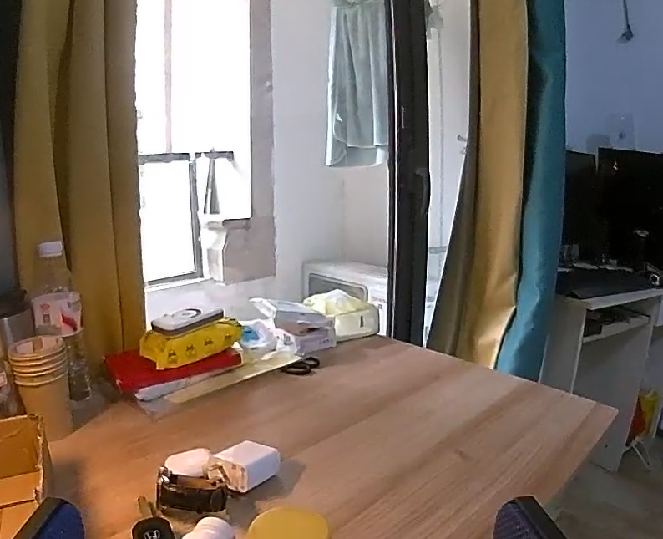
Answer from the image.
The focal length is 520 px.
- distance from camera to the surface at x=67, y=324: 590 mm.
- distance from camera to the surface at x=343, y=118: 2132 mm.
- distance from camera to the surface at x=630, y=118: 1816 mm.
